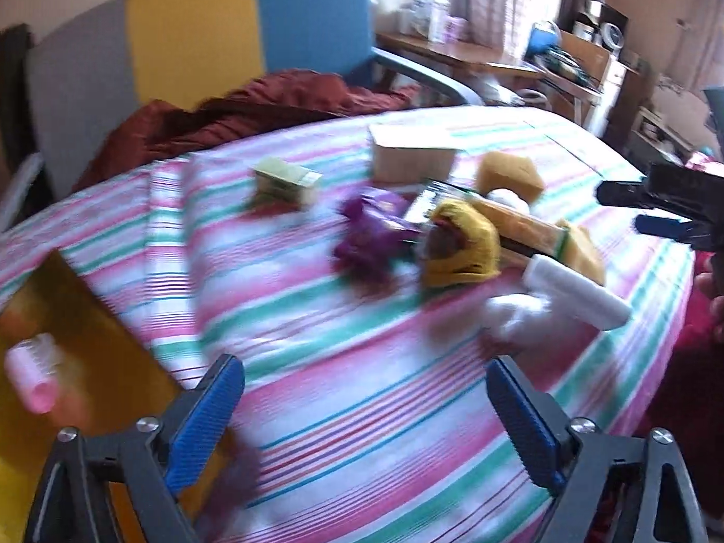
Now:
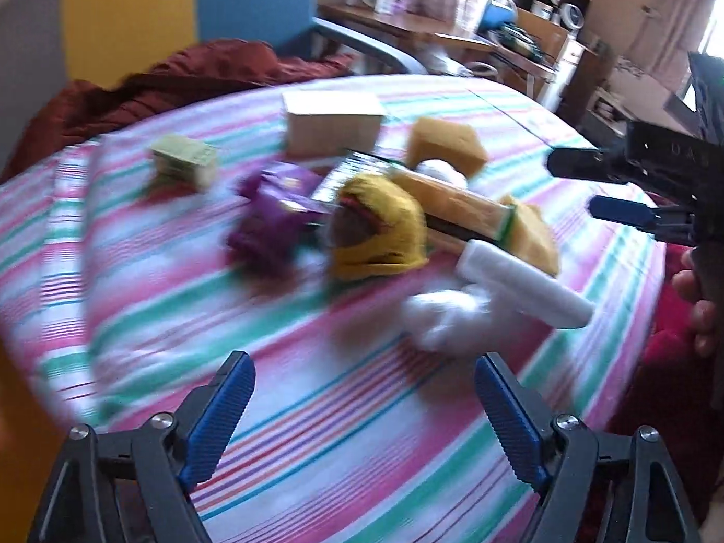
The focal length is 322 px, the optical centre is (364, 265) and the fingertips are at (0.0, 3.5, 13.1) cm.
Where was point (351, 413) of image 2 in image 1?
[444, 389]
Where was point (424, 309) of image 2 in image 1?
[500, 309]
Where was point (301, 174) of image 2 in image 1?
[393, 198]
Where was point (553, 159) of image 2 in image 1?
[600, 191]
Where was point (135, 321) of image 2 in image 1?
[250, 315]
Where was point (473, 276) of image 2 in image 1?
[537, 284]
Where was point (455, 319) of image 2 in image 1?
[524, 317]
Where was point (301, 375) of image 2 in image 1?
[403, 359]
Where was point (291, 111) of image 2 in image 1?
[378, 143]
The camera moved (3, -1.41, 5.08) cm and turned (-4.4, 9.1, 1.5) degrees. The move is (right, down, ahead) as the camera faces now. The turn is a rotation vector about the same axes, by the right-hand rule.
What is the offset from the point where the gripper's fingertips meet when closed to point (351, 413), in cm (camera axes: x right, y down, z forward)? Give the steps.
Match in image 1: (444, 389)
Lens distortion: small
With the camera's turn undone = (444, 389) rotated by (4.4, -9.1, -1.5) degrees = (393, 357)
Shift in y = 357 - 413 = -56 px
Pixels from centre = 357 - 265 = 92 px
Depth = (focal length × move down - pixels from centre × move ahead) / shift = (322 × (-1.41) - 92 × 5.08) / (-56) = (-454.02 - 467.36) / (-56) = -921.38 / (-56) = 16.5 cm
Right of the camera ≈ -0.7 cm
Down from the camera ≈ 8.2 cm
Offset = (right, down, depth) - fingertips = (-0.7, 8.2, 16.5) - (0.0, 3.5, 13.1) = (-0.7, 4.7, 3.4) cm
Between the fingers? no
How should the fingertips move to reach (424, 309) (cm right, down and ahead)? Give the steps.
Match in image 1: (500, 309)
Lens distortion: small
With the camera's turn undone = (500, 309) rotated by (4.4, -9.1, -1.5) degrees = (443, 280)
Shift in y = 280 - 309 = -29 px
Pixels from centre = 280 - 265 = 15 px
Depth = (focal length × move down - pixels from centre × move ahead) / shift = (322 × (-1.41) - 15 × 5.08) / (-29) = (-454.02 - 76.2) / (-29) = -530.22 / (-29) = 18.3 cm
Right of the camera = (x - centre x) × depth / focal length = (424 - 364) × 18.3 / 322 = 3.4 cm
Down from the camera = (y - centre y) × depth / focal length = (309 - 265) × 18.3 / 322 = 2.5 cm
Offset = (right, down, depth) - fingertips = (3.4, 2.5, 18.3) - (0.0, 3.5, 13.1) = (3.4, -1.0, 5.2) cm
Between the fingers? no
